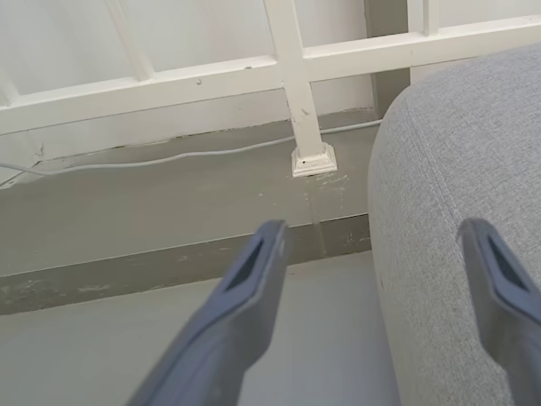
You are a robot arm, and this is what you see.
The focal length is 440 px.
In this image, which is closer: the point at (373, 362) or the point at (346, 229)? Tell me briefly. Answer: I'd say the point at (373, 362).
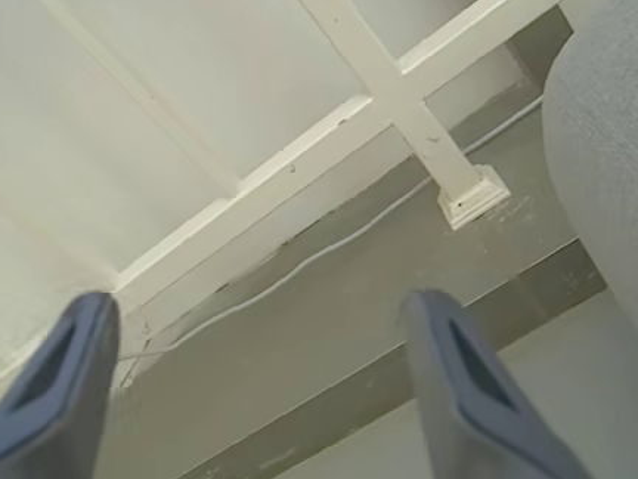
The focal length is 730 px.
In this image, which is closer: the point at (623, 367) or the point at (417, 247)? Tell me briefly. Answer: I'd say the point at (623, 367).
